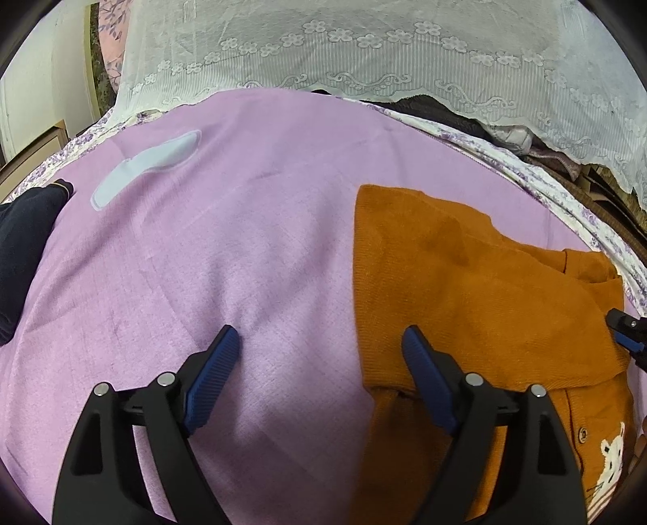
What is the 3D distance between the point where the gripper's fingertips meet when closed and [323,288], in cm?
2.4

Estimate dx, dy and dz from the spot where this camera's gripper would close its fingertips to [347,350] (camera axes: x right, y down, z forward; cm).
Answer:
(1.3, 0.7, -1.2)

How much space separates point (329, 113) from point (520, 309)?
0.347m

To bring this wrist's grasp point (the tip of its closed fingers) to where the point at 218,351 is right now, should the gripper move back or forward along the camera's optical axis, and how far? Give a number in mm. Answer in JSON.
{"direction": "back", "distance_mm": 40}

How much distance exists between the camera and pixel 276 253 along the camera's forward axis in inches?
5.99

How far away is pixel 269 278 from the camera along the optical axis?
14.0 centimetres

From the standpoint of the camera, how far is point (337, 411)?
0.324 feet

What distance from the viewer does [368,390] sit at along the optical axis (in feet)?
0.343

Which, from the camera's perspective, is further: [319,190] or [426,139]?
[426,139]

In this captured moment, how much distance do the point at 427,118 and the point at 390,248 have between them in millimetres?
453

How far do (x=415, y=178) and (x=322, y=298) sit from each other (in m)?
0.180

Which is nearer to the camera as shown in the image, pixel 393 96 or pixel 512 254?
pixel 512 254

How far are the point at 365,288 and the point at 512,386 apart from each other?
0.333ft

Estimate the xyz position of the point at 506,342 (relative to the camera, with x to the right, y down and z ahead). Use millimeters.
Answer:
(105, 44, 109)

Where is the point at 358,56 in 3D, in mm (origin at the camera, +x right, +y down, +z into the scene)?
(77, -439, 381)

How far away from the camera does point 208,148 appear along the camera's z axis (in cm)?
24.7

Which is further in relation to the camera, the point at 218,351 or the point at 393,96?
the point at 393,96

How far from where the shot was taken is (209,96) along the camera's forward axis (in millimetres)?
468

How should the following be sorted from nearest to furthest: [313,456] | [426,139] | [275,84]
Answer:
[313,456] < [426,139] < [275,84]

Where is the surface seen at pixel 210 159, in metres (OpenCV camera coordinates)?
(-0.119, -0.113, 0.229)

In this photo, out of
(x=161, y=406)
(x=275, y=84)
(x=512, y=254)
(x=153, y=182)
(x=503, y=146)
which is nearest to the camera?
(x=161, y=406)

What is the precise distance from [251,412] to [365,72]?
1.904 feet

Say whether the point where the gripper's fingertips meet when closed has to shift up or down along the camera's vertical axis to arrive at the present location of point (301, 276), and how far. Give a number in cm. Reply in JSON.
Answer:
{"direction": "up", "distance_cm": 2.9}

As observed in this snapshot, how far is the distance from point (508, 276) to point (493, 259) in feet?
0.058

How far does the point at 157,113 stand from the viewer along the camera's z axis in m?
0.455

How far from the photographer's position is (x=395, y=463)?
0.261 ft

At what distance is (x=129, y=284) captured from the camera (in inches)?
4.77
